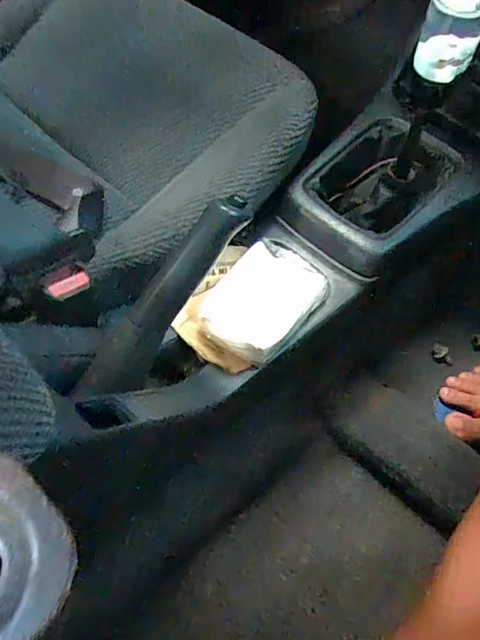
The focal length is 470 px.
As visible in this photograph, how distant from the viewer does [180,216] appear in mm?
456

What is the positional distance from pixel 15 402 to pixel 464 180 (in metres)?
0.499

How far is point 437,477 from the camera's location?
556 millimetres

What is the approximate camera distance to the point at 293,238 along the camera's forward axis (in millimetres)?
512

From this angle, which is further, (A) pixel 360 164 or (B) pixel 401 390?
(B) pixel 401 390

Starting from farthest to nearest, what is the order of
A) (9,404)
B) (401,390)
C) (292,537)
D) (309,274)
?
(401,390), (292,537), (309,274), (9,404)

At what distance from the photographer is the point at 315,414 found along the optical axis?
57.8 centimetres

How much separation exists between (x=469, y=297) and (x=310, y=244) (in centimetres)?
25.5

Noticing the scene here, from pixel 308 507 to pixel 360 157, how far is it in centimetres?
41.3

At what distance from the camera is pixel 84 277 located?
1.335ft

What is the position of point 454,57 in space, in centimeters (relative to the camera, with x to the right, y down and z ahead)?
(15.7, -19.2, 33.5)

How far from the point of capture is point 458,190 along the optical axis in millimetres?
517

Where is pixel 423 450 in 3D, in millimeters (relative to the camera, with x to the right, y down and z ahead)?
(220, 156, 567)

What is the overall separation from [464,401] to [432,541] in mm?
173

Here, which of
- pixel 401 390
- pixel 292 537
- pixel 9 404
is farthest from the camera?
pixel 401 390

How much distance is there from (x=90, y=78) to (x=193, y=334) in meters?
0.372

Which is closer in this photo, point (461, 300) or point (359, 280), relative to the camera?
point (359, 280)

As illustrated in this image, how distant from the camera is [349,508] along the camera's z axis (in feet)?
1.808

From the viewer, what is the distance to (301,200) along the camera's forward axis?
0.515 meters

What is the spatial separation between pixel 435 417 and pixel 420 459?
56mm

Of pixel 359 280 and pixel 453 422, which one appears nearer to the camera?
pixel 359 280

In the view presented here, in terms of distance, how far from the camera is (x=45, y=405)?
23.9 cm

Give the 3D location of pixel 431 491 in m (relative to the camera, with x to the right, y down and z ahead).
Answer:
(0.223, 0.200, 0.553)
